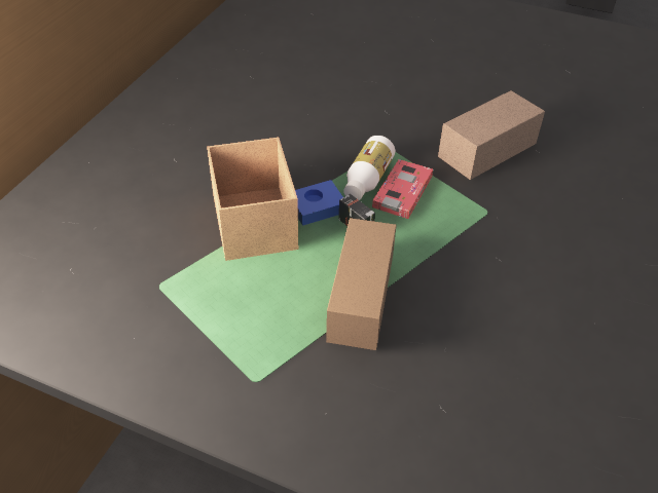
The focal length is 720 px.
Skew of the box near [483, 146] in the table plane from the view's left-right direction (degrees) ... 38
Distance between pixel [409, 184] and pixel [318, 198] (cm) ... 14.5
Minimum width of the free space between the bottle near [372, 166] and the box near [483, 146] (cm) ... 7.8
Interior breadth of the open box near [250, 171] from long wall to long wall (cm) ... 10.0
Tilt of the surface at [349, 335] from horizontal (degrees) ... 90
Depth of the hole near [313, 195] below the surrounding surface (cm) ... 1.1
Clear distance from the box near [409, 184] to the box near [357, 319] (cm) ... 8.4
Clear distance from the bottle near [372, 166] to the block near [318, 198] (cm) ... 0.5
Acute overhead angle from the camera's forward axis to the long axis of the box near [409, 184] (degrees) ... 24
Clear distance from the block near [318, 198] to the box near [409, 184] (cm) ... 4.1
